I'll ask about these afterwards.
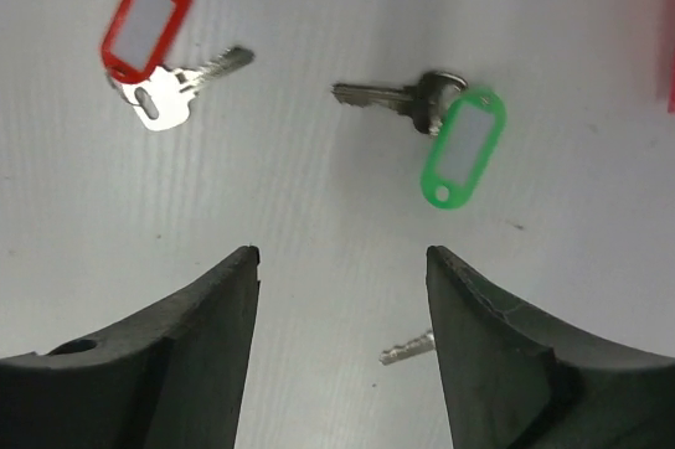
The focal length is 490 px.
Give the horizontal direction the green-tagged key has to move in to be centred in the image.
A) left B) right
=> A)
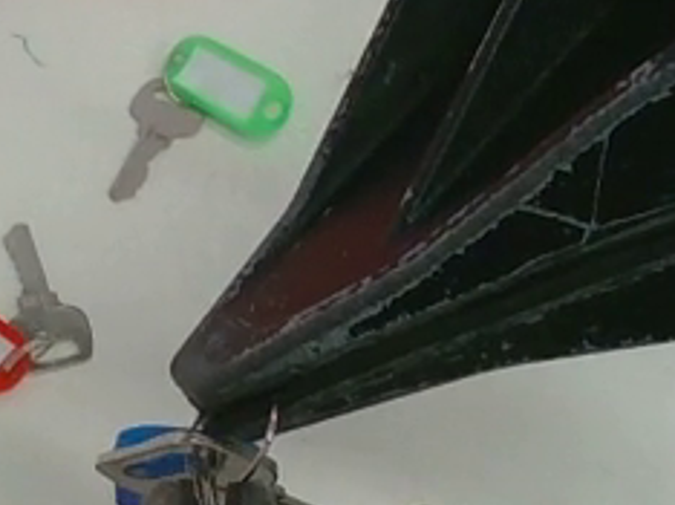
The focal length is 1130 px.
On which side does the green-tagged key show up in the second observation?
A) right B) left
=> B)
